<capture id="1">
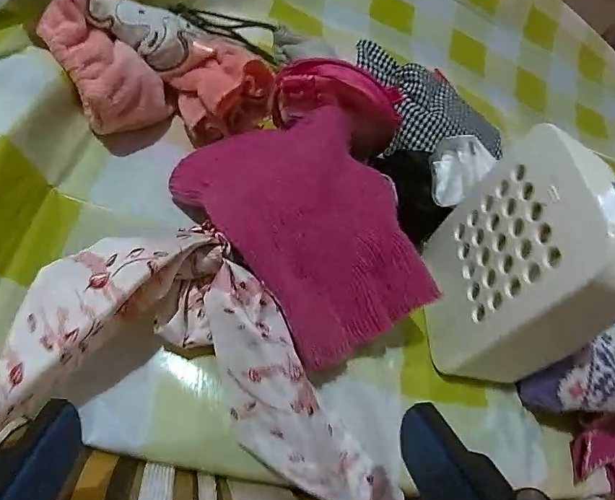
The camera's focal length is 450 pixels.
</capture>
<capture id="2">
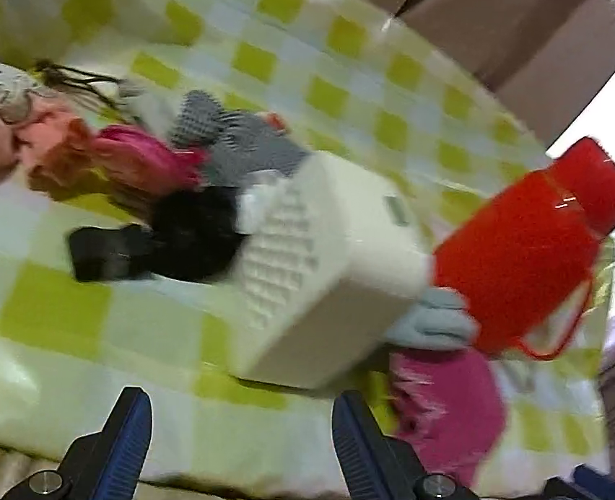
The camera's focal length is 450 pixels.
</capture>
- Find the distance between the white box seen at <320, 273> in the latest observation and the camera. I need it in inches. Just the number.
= 7.7
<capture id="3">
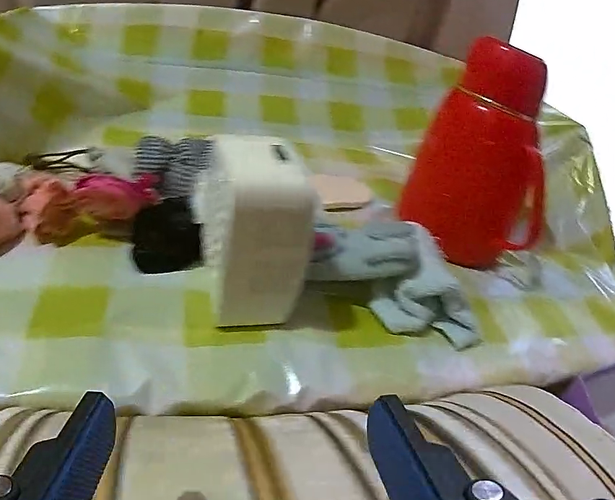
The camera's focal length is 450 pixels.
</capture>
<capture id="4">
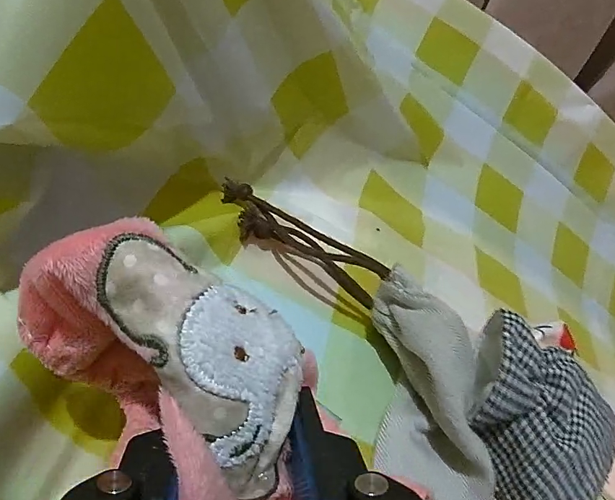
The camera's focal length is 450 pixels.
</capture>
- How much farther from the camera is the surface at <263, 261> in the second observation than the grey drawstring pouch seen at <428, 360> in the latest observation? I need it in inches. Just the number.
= 2.4
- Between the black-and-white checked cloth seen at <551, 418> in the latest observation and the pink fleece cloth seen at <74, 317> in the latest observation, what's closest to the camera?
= pink fleece cloth
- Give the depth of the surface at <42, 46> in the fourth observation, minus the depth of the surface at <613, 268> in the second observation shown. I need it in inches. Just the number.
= -15.3
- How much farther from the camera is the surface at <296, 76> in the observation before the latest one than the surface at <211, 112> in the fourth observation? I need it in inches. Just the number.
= 19.3
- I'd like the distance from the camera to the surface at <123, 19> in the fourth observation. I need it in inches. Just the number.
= 5.3
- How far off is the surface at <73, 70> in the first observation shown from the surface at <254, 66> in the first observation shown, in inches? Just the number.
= 3.8
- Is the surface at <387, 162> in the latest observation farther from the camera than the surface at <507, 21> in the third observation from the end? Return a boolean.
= False
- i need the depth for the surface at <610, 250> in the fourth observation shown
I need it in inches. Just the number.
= 17.2
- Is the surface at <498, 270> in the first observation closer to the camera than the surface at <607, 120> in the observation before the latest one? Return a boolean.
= True
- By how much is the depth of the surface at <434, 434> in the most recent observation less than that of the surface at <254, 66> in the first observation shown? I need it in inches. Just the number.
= 1.2
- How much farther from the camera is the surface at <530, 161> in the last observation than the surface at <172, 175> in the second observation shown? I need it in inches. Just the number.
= 6.5
